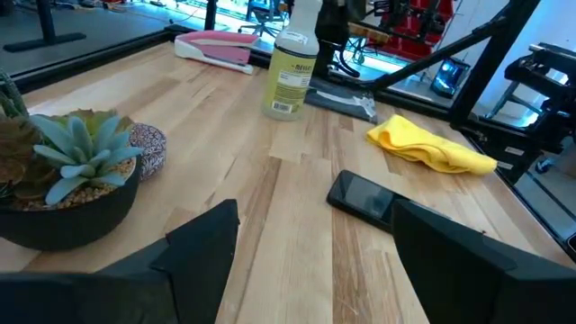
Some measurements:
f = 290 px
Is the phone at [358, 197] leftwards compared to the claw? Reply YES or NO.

NO

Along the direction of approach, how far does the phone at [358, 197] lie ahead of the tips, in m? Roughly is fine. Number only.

0.25

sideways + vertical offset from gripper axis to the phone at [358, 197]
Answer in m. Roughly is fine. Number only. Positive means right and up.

[0.08, -0.12]

